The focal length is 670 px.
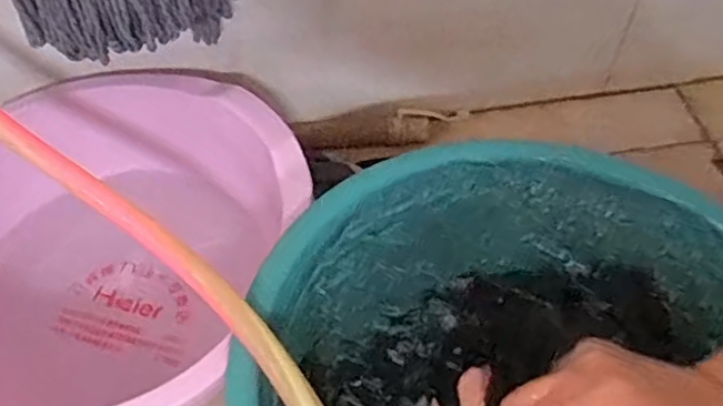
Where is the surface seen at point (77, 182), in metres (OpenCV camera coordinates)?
(-0.218, -0.016, 0.495)

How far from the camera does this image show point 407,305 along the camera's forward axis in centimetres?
52.9

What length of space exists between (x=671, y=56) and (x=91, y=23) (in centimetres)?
71.9

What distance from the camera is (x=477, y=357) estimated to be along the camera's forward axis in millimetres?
510

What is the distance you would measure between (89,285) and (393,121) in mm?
411

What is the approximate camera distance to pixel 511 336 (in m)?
0.519

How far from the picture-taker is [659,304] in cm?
52.9

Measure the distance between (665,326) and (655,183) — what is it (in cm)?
12.8

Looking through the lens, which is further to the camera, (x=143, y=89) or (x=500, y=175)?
(x=143, y=89)

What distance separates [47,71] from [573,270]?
0.574 m

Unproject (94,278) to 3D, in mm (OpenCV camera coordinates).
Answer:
(-289, 83, 702)

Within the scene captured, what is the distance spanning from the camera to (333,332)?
50.5 centimetres

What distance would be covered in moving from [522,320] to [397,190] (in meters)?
0.146

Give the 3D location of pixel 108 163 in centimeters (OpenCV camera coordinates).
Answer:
(-28.6, -4.5, 73.3)

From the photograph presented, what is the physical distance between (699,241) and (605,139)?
344mm

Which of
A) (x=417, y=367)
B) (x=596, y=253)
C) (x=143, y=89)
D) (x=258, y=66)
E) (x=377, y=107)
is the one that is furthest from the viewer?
(x=377, y=107)

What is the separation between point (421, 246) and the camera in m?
0.555

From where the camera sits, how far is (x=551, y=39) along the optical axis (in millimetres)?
850

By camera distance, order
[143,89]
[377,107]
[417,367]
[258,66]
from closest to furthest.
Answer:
1. [417,367]
2. [143,89]
3. [258,66]
4. [377,107]

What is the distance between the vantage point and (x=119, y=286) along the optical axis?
69.6 cm

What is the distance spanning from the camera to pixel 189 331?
0.668 m

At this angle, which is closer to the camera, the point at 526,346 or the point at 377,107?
the point at 526,346

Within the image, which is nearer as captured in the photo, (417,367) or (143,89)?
(417,367)
